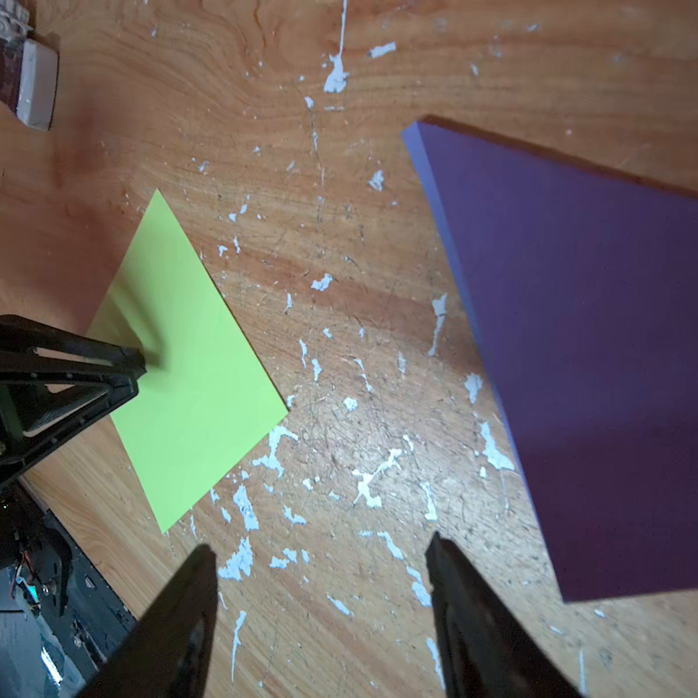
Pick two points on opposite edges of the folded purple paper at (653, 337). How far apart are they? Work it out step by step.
Actual size ≈ 10.9 cm
Opposite edges: (638, 179), (679, 590)
Size in pixels = sqrt((679 - 638)^2 + (590 - 179)^2) = 413 px
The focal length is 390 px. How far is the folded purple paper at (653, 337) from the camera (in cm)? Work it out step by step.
Depth = focal length * actual size / size in pixels = 390 * 10.9 / 413 = 10.3 cm
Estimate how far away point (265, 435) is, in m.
0.198
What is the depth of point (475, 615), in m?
0.070
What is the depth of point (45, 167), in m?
0.305
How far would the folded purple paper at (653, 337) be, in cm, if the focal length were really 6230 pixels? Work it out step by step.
Depth = focal length * actual size / size in pixels = 6230 * 10.9 / 413 = 164.4 cm
